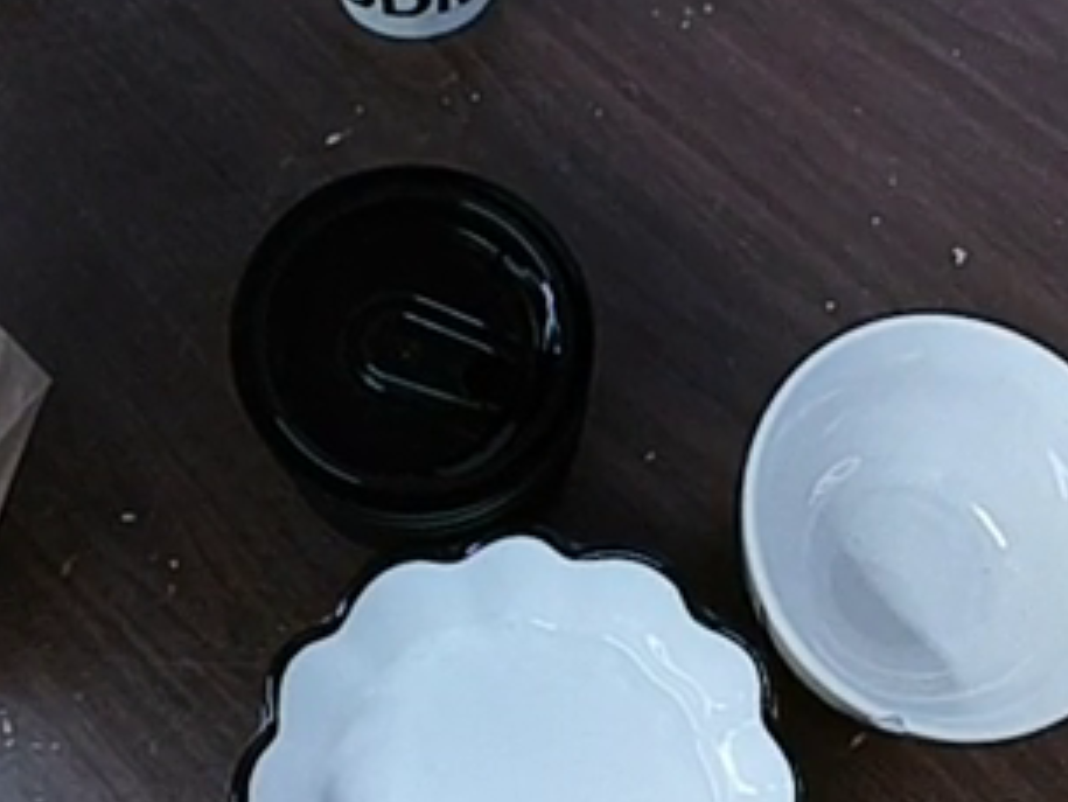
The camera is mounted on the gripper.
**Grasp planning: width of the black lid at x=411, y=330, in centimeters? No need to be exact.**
about 9cm

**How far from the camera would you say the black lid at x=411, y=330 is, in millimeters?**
about 305mm

